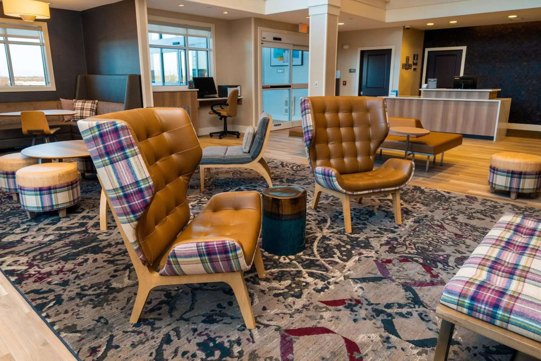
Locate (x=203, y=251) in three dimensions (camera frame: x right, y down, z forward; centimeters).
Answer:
(-30, 32, 171)

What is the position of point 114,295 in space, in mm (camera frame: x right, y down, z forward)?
(-913, 672, 2232)

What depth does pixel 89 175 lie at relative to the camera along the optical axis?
509 centimetres

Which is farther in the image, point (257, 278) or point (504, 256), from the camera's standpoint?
point (257, 278)

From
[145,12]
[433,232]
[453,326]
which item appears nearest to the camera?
[453,326]

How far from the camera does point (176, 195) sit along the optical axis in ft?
7.14

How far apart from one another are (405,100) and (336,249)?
6.77 metres

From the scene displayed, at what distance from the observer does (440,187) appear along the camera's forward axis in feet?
15.0

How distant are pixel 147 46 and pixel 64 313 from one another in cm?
543

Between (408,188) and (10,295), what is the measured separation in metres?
3.92

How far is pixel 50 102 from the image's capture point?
7117 mm

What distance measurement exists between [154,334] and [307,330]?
757 millimetres

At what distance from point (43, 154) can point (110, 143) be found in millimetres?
2597

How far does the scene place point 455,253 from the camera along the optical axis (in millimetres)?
2783

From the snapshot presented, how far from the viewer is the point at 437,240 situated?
3025mm

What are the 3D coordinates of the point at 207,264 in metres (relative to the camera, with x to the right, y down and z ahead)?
(-0.29, 0.39, 1.75)

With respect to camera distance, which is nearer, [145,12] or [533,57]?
[145,12]

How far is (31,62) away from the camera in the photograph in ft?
23.4

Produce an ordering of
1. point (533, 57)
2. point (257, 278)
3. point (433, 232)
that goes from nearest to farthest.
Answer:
point (257, 278) → point (433, 232) → point (533, 57)

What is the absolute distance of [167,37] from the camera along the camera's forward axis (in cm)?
788

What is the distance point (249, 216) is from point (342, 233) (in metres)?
1.16

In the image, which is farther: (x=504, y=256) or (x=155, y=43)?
(x=155, y=43)

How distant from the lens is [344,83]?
11.2 metres
